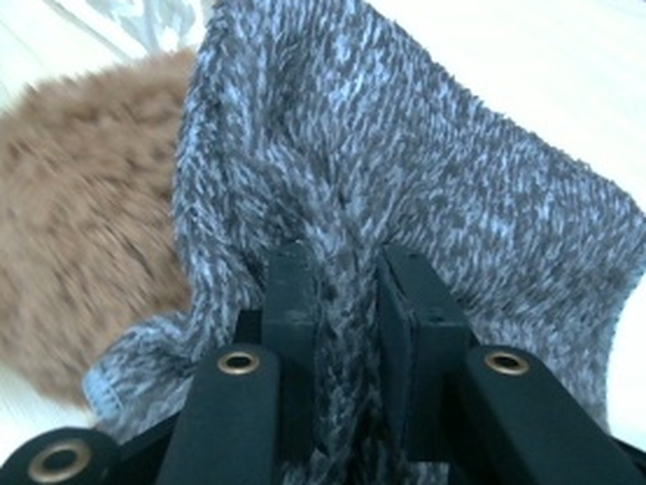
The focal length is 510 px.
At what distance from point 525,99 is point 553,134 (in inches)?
1.13

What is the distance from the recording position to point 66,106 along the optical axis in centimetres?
15.5

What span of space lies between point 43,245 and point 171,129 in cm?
5.1

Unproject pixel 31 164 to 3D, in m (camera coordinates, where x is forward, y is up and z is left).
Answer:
(0.149, 0.024, 0.088)

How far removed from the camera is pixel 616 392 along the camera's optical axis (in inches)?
9.20

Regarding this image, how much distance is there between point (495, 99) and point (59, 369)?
0.274 meters

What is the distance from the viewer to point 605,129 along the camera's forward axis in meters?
0.298

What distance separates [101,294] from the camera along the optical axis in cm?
14.2

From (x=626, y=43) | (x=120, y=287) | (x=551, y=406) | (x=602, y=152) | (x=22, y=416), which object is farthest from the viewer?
(x=626, y=43)

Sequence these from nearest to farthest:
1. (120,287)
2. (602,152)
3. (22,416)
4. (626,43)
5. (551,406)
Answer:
(551,406)
(120,287)
(22,416)
(602,152)
(626,43)

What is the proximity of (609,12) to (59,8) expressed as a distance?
1.240 ft

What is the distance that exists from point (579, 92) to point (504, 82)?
44 mm

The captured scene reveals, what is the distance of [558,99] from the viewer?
309 mm

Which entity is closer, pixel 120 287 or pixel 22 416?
pixel 120 287

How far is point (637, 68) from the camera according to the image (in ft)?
1.044

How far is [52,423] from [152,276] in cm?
14.3

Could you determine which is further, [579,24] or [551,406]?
[579,24]

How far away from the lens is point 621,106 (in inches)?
12.05

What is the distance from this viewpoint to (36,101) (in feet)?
0.518

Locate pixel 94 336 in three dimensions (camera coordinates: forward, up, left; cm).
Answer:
(14.5, -2.8, 6.7)

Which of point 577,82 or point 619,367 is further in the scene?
point 577,82

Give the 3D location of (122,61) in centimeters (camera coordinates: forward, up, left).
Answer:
(33.2, 12.1, 13.4)

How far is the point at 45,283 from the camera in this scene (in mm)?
144
